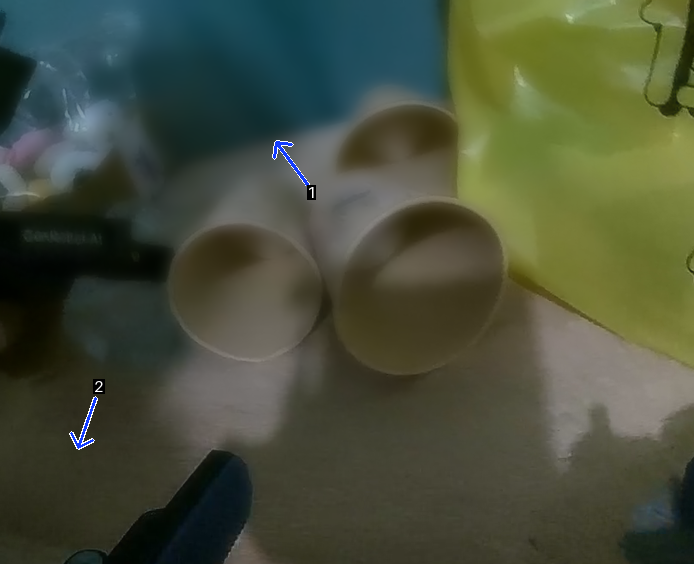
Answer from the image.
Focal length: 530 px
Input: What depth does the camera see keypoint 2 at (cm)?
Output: 26.0 centimeters
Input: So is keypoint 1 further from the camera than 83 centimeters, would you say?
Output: no
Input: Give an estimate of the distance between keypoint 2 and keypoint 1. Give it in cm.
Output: 29.0 centimeters
